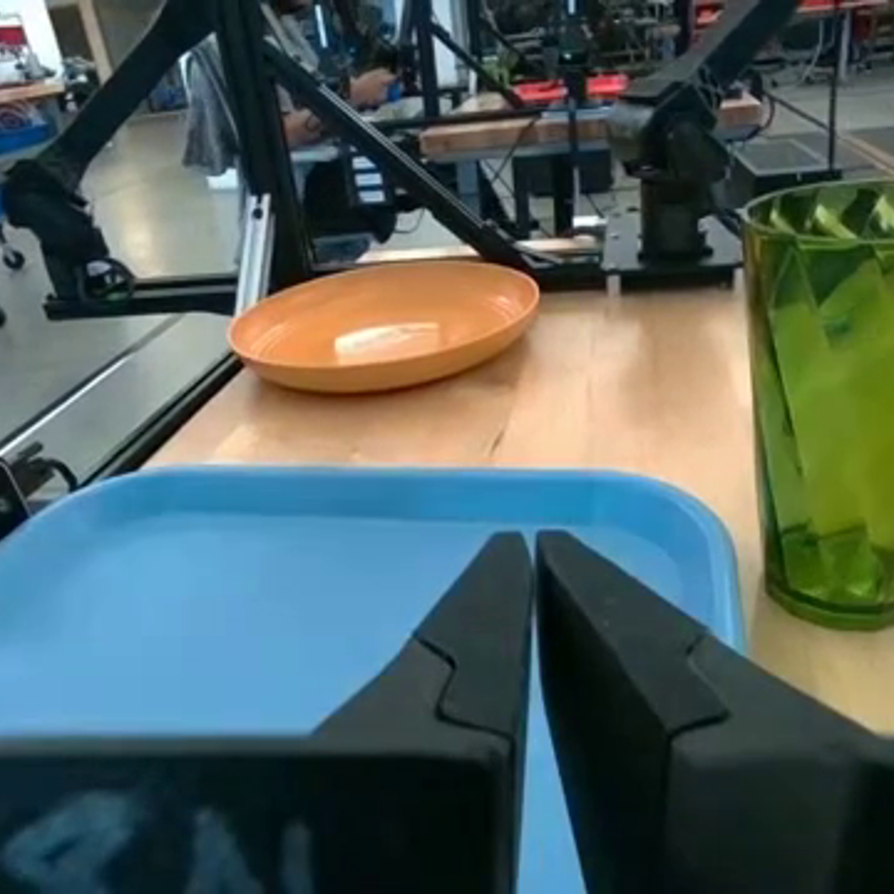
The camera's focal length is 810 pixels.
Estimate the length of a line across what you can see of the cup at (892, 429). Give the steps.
Real size ≈ 17.0 cm
Opposite edges: (892, 182), (892, 624)
Size in the image = 624 - 182 = 442 px
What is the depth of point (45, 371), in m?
3.246
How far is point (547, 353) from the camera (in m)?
0.606
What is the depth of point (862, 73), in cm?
485.1
